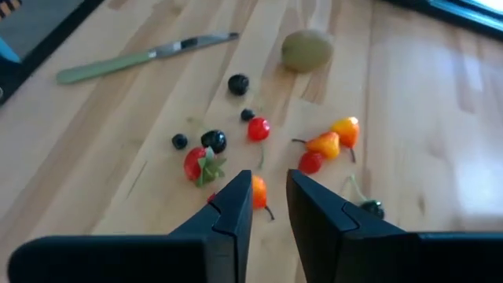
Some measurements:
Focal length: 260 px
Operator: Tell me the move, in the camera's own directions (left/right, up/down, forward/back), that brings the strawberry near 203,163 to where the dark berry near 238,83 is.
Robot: right: 1.1 in, then up: 3.3 in, then forward: 2.5 in
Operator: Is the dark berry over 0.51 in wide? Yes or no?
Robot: yes
